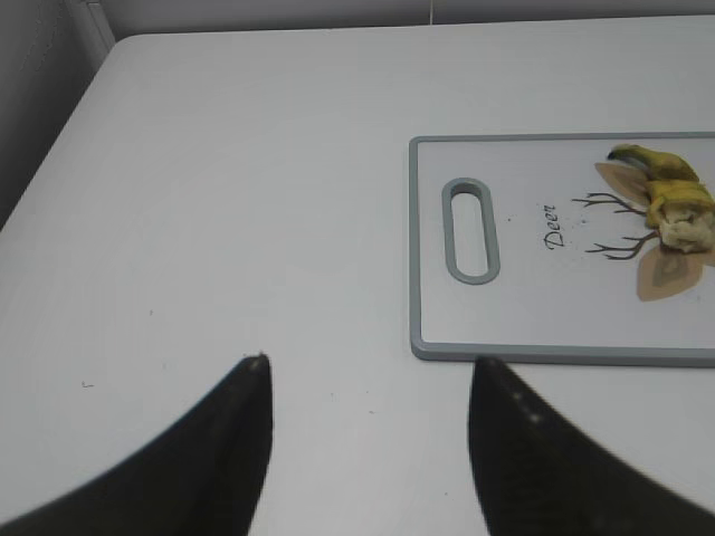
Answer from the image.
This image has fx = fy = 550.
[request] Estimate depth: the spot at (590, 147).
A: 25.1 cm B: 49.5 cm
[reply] B
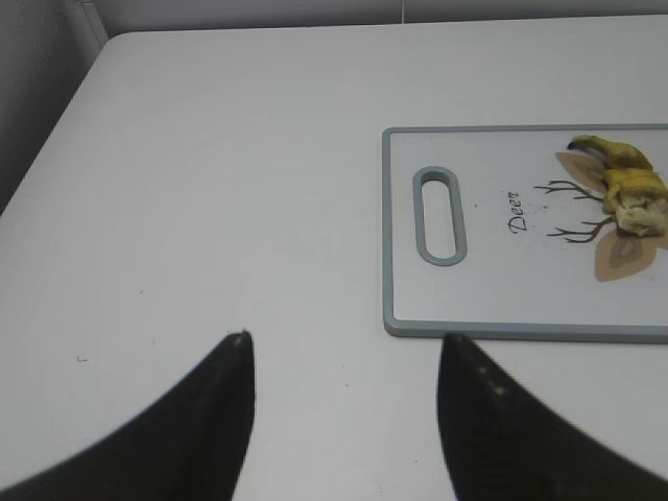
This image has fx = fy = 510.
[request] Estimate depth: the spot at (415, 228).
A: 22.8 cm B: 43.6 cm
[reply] B
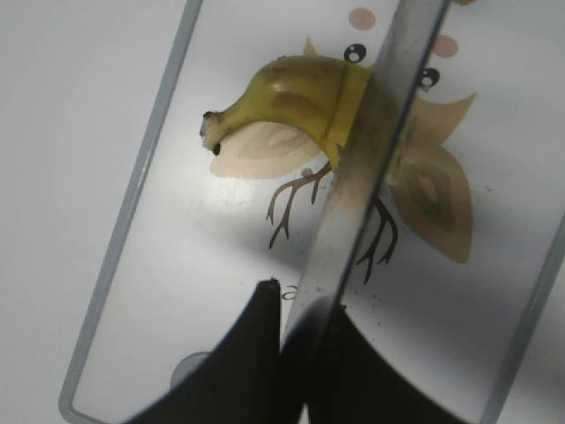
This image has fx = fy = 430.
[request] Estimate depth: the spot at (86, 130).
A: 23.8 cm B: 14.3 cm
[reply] A
